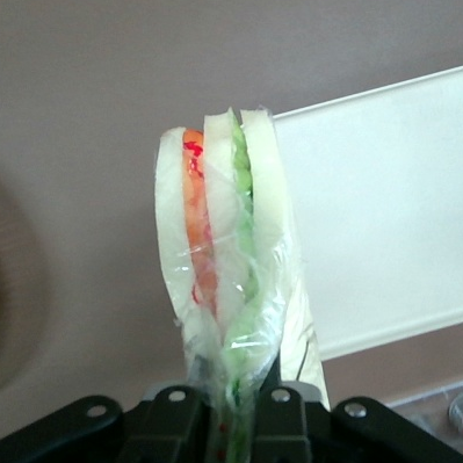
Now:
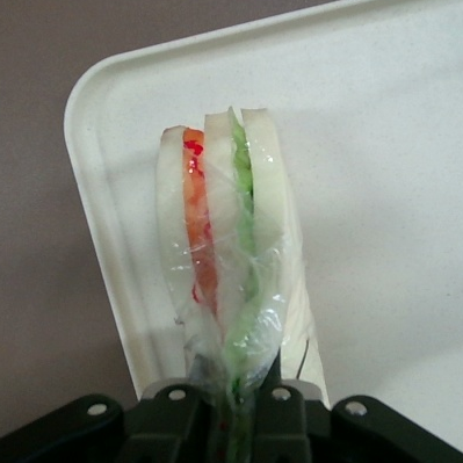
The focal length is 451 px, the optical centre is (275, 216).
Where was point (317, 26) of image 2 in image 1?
[339, 103]
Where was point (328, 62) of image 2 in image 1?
[345, 119]
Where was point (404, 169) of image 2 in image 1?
[380, 167]
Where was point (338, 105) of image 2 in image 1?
[349, 139]
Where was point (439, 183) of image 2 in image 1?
[396, 172]
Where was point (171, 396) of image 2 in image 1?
on the gripper
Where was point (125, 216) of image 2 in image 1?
hidden
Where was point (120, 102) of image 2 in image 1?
hidden
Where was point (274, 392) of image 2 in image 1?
on the gripper
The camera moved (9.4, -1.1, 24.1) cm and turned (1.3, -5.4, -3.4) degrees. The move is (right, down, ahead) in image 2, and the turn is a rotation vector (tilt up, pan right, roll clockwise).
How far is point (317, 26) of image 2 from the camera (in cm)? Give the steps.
Match in image 1: (339, 103)
Lens distortion: small
Without the rotation = (339, 103) rotated by (-1.3, 5.4, 3.4) degrees = (389, 117)
Shift in y = 117 - 26 = 91 px
Pixels from centre = 117 - 216 = -99 px
Depth = (focal length · move down - pixels from centre · move ahead) / shift = (451 · (-1.1) - (-99) · 24.1) / 91 = (-496.1 - (-2385.9)) / 91 = 1889.8 / 91 = 20.8 cm
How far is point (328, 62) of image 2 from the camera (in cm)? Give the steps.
Match in image 1: (345, 119)
Lens distortion: small
Without the rotation = (345, 119) rotated by (-1.3, 5.4, 3.4) degrees = (394, 133)
Shift in y = 133 - 62 = 71 px
Pixels from centre = 133 - 216 = -83 px
Depth = (focal length · move down - pixels from centre · move ahead) / shift = (451 · (-1.1) - (-83) · 24.1) / 71 = (-496.1 - (-2000.3)) / 71 = 1504.2 / 71 = 21.2 cm
